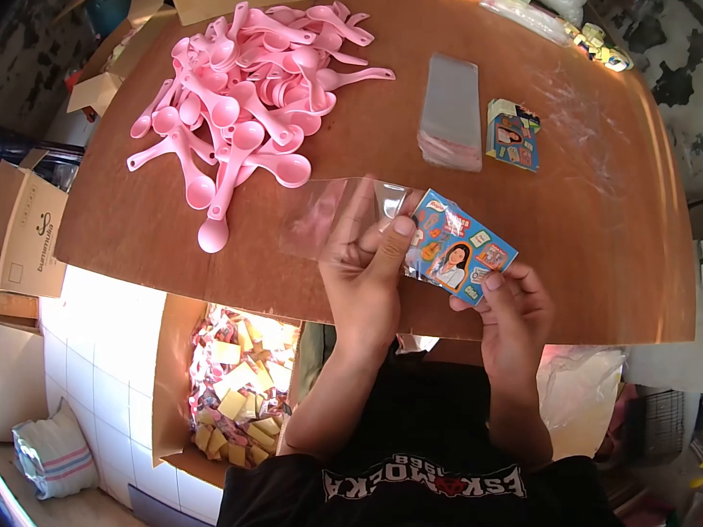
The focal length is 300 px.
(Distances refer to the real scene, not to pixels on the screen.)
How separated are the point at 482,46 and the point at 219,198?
469 mm

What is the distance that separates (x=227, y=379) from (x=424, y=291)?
82.3 cm

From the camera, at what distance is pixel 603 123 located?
0.354 metres

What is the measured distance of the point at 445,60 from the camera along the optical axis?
354mm

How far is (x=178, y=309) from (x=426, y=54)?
86.8 cm

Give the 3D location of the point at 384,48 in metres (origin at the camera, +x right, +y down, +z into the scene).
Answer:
(0.038, -0.319, 0.356)

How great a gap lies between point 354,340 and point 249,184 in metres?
0.202

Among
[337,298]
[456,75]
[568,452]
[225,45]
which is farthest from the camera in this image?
[568,452]

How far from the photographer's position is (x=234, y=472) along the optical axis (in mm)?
279

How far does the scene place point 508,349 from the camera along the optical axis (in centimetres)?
21.0

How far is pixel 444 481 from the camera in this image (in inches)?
9.54

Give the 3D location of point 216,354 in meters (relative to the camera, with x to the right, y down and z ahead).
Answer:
(-0.438, 0.284, 0.853)

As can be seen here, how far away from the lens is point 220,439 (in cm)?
84.1

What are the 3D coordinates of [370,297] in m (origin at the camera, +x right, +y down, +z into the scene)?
(0.014, 0.024, 0.214)

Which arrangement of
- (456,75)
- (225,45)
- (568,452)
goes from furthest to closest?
(568,452)
(456,75)
(225,45)

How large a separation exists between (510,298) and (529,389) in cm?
10.4

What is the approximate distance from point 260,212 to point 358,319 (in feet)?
0.529

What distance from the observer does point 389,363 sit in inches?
21.28

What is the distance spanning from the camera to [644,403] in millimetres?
605

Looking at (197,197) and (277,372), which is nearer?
(197,197)

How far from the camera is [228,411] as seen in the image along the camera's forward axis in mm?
833

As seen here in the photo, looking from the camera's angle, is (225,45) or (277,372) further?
(277,372)
